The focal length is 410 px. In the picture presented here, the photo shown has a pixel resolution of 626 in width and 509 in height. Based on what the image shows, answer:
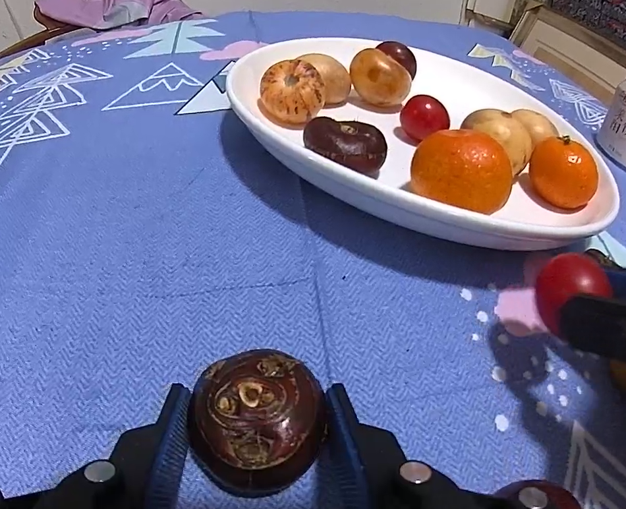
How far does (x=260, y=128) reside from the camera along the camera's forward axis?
17.2cm

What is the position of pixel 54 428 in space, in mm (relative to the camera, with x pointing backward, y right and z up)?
(-103, -83, -56)

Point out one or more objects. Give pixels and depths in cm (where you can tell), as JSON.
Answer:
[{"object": "blue patterned cloth", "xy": [65, 324], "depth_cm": 13.2}, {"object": "dark brown water chestnut", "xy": [257, 420]}]

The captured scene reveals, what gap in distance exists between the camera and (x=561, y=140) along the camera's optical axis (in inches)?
7.89

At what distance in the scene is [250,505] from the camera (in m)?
0.099

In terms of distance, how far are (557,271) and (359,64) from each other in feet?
0.634

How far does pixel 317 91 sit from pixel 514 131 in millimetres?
117

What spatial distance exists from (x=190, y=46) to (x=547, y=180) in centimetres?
34.6

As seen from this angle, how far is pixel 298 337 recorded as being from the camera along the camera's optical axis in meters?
0.143

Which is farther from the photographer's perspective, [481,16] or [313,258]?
[481,16]

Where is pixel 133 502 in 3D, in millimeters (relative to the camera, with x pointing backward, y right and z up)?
(-63, -34, -48)

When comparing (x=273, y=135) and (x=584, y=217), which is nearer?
(x=273, y=135)

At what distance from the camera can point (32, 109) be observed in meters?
0.263

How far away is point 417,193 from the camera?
0.585 ft

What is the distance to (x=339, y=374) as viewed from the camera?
0.134 meters

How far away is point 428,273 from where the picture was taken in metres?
0.175

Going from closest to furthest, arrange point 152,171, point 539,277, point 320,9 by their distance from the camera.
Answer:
1. point 539,277
2. point 152,171
3. point 320,9

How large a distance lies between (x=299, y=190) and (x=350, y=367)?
9.9cm
